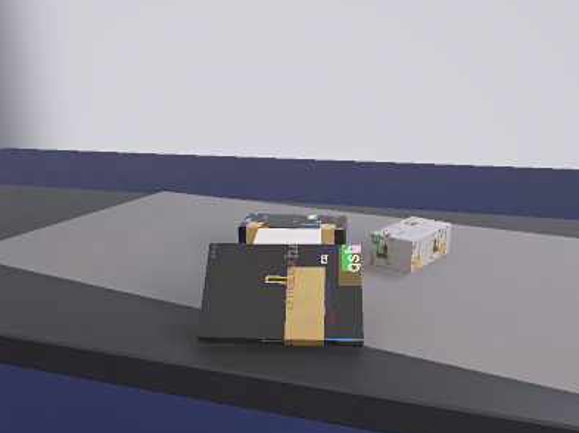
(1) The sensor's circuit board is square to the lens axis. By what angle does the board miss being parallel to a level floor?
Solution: 76 degrees
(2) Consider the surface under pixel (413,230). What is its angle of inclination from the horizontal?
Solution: 1 degree
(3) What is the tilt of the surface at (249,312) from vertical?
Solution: 53 degrees
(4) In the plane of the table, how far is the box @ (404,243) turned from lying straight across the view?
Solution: 51 degrees
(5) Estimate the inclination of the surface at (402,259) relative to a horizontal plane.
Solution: 90 degrees
